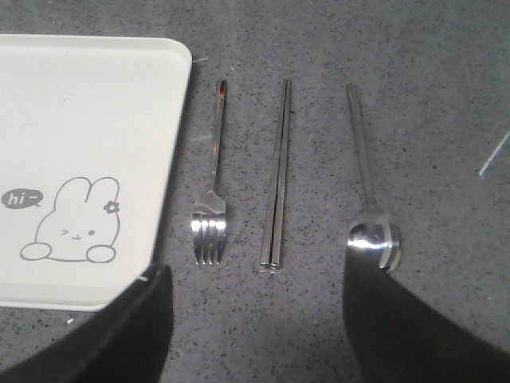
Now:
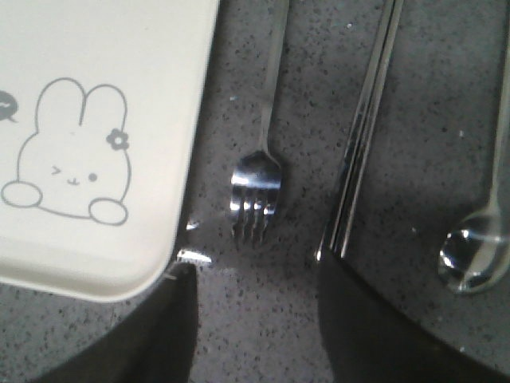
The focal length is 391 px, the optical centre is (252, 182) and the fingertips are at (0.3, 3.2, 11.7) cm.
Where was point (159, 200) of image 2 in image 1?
[139, 241]
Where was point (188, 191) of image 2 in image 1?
[161, 233]
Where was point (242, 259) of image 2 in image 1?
[204, 275]
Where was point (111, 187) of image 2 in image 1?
[104, 237]
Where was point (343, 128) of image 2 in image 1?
[266, 182]
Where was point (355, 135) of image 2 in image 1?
[274, 183]
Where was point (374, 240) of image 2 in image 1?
[302, 247]
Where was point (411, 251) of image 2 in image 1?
[330, 251]
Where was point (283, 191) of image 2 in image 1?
[230, 224]
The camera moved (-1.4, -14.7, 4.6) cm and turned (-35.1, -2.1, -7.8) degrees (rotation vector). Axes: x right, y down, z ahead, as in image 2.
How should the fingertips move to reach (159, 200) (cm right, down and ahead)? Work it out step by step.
Same point in image 1: (139, 241)
Lens distortion: small
Without the rotation = (139, 241) rotated by (35.1, 2.1, 7.8) degrees = (153, -30)
Shift in y = -30 - 200 = -230 px
Pixels from centre = -30 - 182 = -212 px
Depth = (focal length * move down - pixels from centre * move ahead) / shift = (391 * (-14.7) - (-212) * 4.6) / (-230) = (-5747.7 - (-975.2)) / (-230) = -4772.5 / (-230) = 20.8 cm
Right of the camera = (x - centre x) * depth / focal length = (159 - 252) * 20.8 / 391 = -4.9 cm
Down from the camera = (y - centre y) * depth / focal length = (200 - 182) * 20.8 / 391 = 1.0 cm
Offset = (right, down, depth) - fingertips = (-4.9, 1.0, 20.8) - (0.3, 3.2, 11.7) = (-5.2, -2.2, 9.1) cm
If I closed now, would that point be between the fingertips? no
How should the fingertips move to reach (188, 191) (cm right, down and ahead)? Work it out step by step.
Same point in image 1: (161, 233)
Lens distortion: small
Without the rotation = (161, 233) rotated by (35.1, 2.1, 7.8) degrees = (177, -36)
Shift in y = -36 - 191 = -227 px
Pixels from centre = -36 - 182 = -218 px
Depth = (focal length * move down - pixels from centre * move ahead) / shift = (391 * (-14.7) - (-218) * 4.6) / (-227) = (-5747.7 - (-1002.8)) / (-227) = -4744.9 / (-227) = 20.9 cm
Right of the camera = (x - centre x) * depth / focal length = (188 - 252) * 20.9 / 391 = -3.4 cm
Down from the camera = (y - centre y) * depth / focal length = (191 - 182) * 20.9 / 391 = 0.5 cm
Offset = (right, down, depth) - fingertips = (-3.4, 0.5, 20.9) - (0.3, 3.2, 11.7) = (-3.7, -2.7, 9.2) cm
If I closed now, would that point be between the fingertips? no
